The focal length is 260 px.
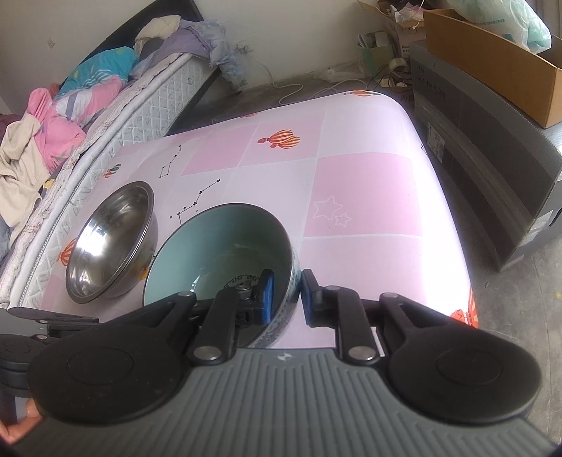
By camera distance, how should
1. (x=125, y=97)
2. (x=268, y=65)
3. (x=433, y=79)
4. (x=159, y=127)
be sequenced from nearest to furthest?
(x=433, y=79) < (x=125, y=97) < (x=159, y=127) < (x=268, y=65)

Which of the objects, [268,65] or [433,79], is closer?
[433,79]

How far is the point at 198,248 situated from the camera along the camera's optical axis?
0.176 metres

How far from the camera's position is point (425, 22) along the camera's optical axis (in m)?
0.436

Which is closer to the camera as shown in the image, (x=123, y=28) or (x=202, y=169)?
(x=202, y=169)

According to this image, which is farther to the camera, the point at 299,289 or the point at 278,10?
the point at 278,10

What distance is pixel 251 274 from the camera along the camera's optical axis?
0.547 ft

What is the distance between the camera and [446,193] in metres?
0.712

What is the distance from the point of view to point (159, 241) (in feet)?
0.937

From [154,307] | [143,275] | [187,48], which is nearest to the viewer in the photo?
[154,307]

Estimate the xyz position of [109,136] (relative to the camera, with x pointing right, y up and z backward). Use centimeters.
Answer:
(-61.8, 27.8, -74.8)

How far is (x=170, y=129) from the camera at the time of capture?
107.6cm

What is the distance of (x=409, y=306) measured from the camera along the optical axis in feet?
0.271

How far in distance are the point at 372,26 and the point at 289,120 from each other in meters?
1.388

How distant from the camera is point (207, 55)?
3.840 ft

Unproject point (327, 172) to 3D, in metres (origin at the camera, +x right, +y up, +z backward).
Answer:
(0.043, 0.043, -0.257)

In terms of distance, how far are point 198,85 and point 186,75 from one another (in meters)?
0.115

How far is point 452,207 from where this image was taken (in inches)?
26.70

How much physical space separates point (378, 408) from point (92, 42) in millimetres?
2479

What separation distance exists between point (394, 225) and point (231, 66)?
154.0 cm

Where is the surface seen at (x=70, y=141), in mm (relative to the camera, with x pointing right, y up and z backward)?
(-846, 289, -751)

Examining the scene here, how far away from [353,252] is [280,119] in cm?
23.4

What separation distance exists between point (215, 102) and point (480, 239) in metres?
1.744
